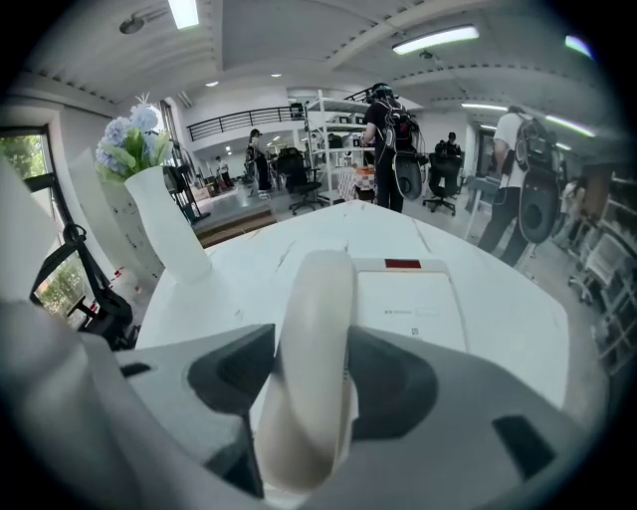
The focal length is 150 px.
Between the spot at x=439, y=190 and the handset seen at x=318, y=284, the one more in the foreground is the handset seen at x=318, y=284.
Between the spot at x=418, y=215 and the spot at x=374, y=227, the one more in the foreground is the spot at x=374, y=227.
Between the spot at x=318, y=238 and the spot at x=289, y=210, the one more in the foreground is the spot at x=318, y=238.
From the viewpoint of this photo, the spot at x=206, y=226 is 8 feet away.
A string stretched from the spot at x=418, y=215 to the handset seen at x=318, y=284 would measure 9 feet.
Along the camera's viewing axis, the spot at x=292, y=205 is 9 feet out.
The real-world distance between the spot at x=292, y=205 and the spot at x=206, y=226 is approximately 5 feet.
